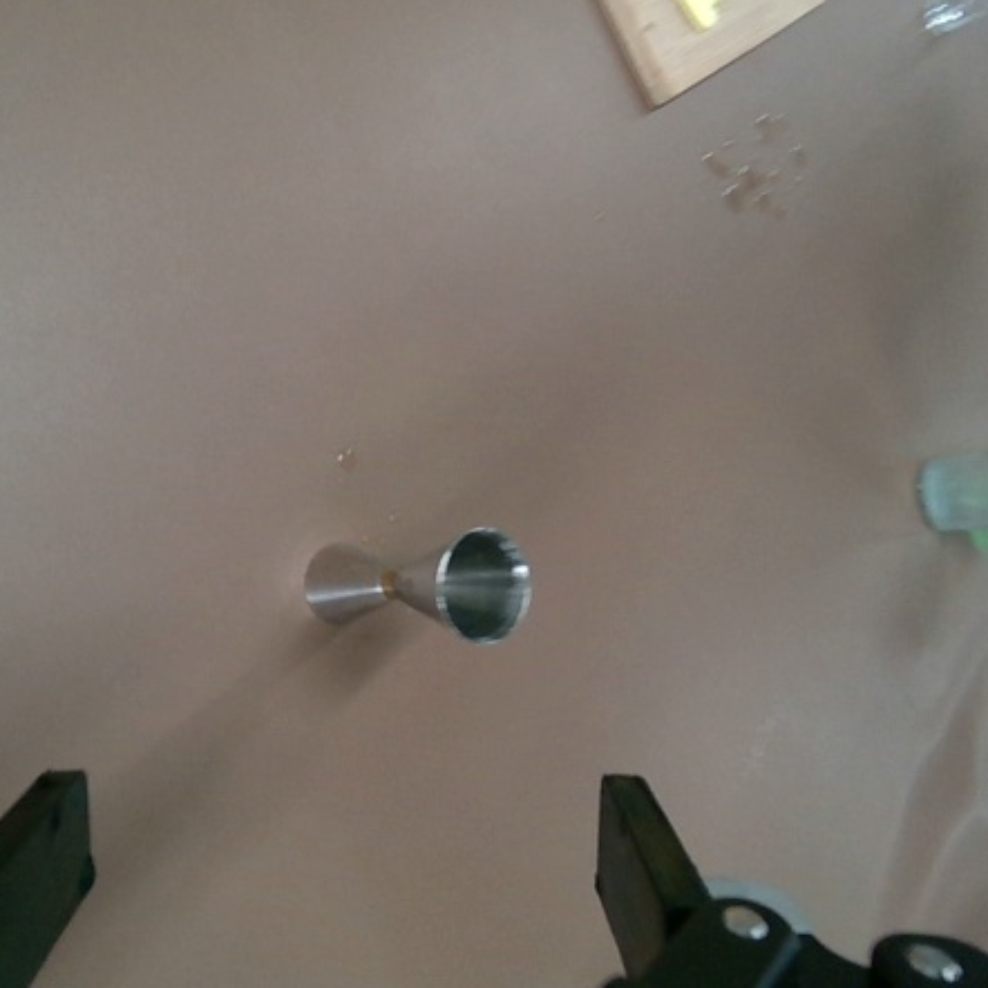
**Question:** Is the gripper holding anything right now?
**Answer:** No, nothing

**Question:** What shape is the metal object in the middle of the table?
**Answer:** An hourglass shape

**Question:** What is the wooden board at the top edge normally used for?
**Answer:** Cutting food on

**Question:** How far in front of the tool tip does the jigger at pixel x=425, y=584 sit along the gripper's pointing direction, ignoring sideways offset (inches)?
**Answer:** 8

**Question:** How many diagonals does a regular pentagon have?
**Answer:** A regular pentagon has five diagonals.

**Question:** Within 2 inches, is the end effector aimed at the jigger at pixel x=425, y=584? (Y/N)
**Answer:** Y.

